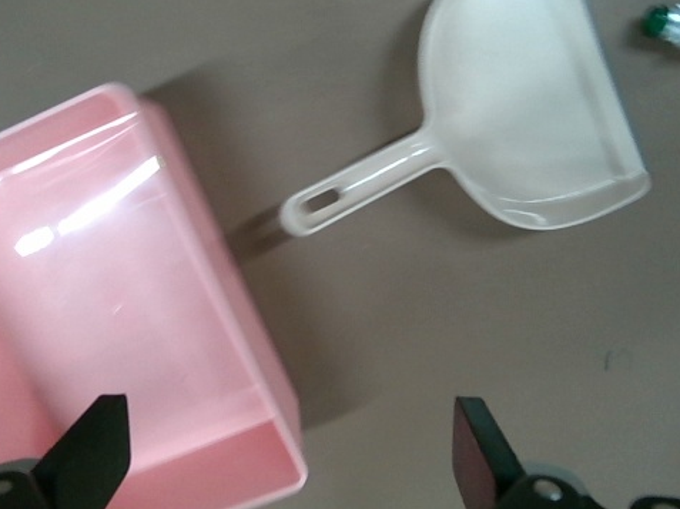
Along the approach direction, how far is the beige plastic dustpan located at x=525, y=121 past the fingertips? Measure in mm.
approximately 305 mm
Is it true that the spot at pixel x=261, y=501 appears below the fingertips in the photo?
yes
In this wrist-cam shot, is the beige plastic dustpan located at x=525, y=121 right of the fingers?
yes
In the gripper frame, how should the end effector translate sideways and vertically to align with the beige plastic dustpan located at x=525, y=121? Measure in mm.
176 mm to the right and 117 mm up
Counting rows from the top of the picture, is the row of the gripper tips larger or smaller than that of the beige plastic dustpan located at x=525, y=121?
larger
